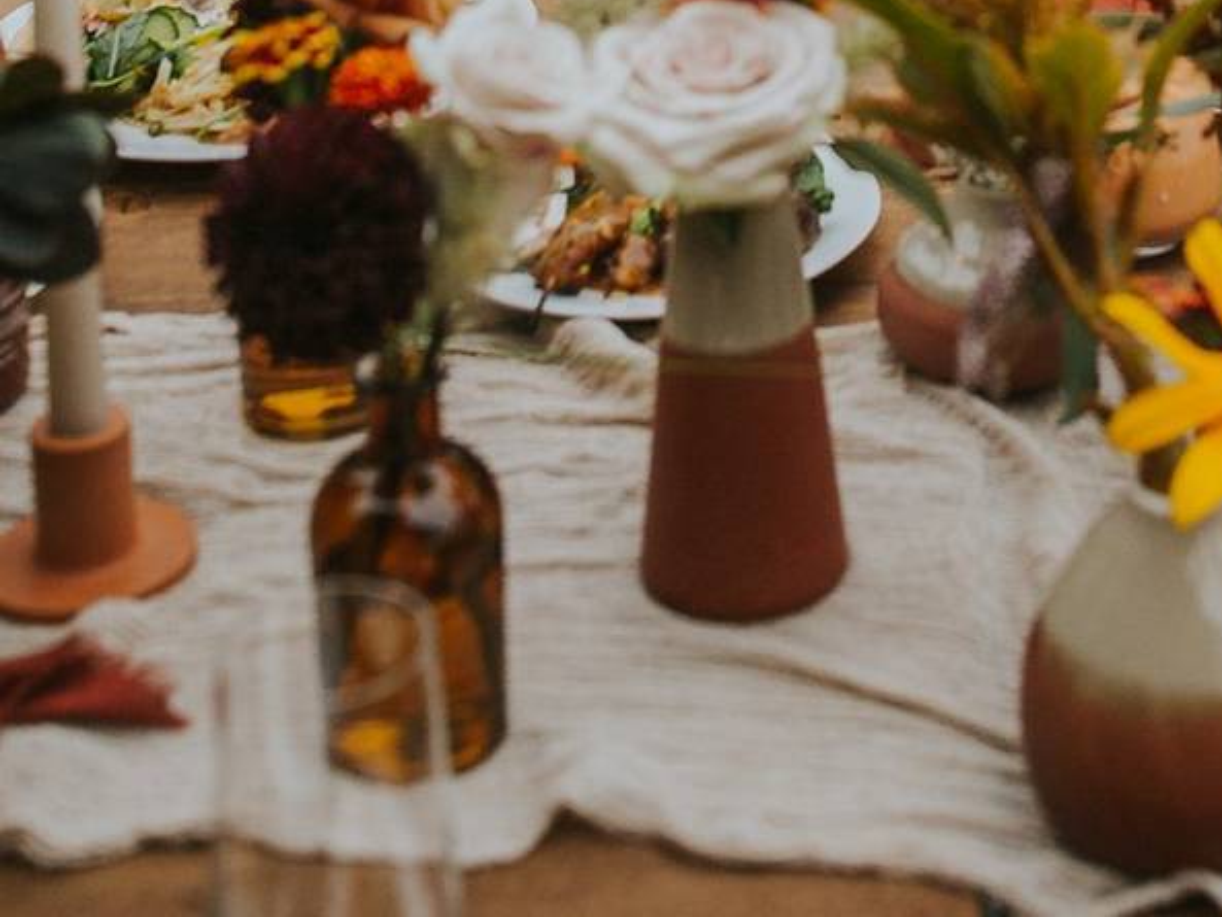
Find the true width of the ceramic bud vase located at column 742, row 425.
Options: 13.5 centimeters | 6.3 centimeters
6.3 centimeters

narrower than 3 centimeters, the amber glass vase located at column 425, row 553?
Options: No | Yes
No

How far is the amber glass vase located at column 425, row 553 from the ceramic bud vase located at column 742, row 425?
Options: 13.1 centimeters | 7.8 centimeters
13.1 centimeters

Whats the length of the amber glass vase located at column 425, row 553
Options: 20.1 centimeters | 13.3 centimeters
13.3 centimeters

